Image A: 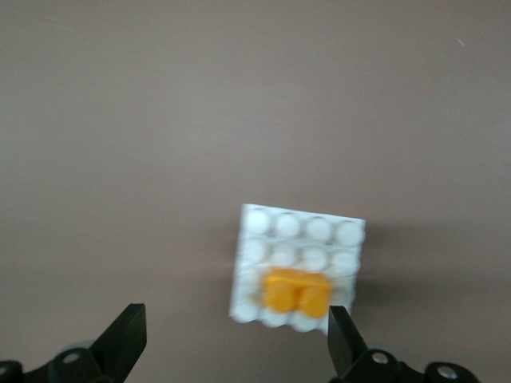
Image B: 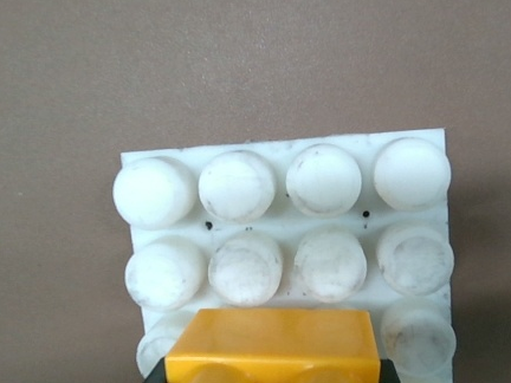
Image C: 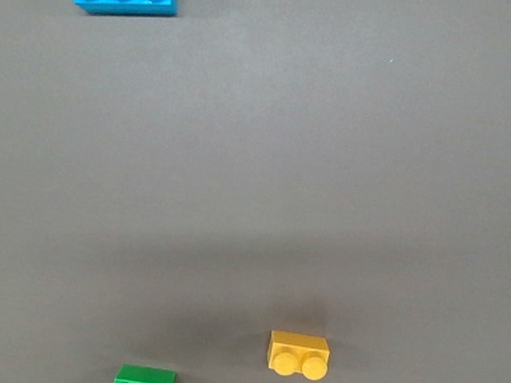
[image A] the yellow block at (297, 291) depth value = 29.9 cm
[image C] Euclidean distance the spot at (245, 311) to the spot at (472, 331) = 26.1 cm
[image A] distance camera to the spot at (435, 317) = 33.5 cm
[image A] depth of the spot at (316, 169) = 33.3 cm
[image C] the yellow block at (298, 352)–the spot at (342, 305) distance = 7.5 cm
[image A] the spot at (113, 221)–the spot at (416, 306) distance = 35.0 cm
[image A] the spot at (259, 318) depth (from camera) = 34.0 cm
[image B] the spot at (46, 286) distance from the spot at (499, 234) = 19.3 cm
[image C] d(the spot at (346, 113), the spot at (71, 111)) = 29.1 cm
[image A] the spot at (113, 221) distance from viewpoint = 35.0 cm
